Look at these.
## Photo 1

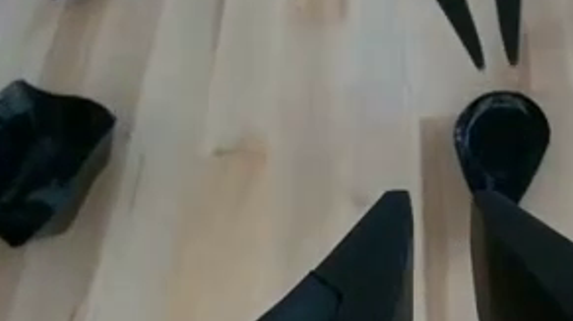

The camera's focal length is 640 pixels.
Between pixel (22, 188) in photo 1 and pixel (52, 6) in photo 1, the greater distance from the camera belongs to pixel (52, 6) in photo 1.
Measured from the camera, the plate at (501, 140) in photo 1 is 32.1 centimeters away.
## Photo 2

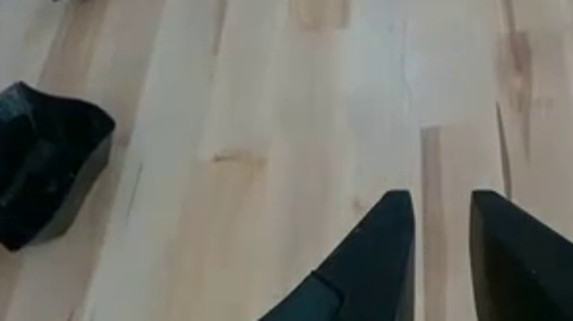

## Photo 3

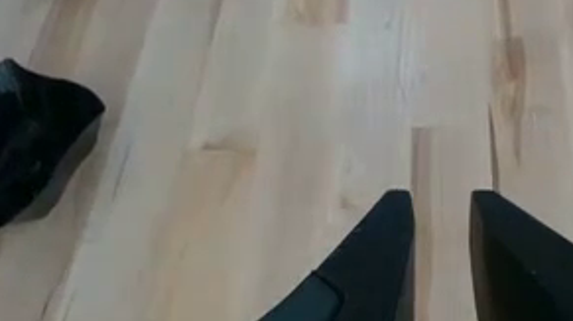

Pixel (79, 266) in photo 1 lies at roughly 37.1 centimeters from the camera.
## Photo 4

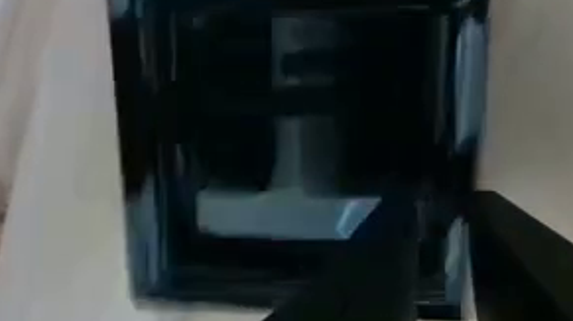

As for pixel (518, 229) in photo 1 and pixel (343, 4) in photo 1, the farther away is pixel (343, 4) in photo 1.
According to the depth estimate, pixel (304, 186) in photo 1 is 35.6 centimeters from the camera.
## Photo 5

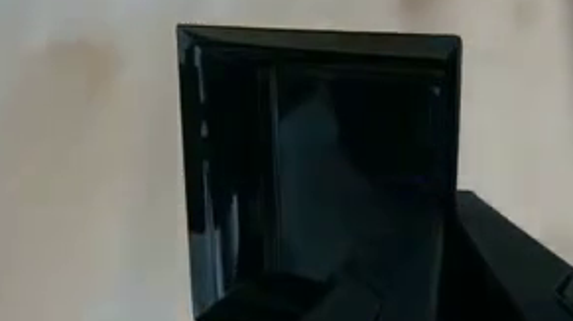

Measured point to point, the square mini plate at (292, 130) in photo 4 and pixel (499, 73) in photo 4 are 3.9 centimeters apart.
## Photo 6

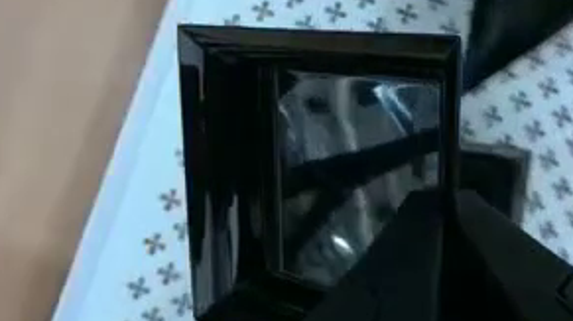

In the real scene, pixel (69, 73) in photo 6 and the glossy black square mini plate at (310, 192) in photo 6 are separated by 13.5 centimeters, point to point.
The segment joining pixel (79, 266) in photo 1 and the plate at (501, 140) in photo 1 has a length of 23.5 centimeters.
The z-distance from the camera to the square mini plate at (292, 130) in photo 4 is 11.7 centimeters.
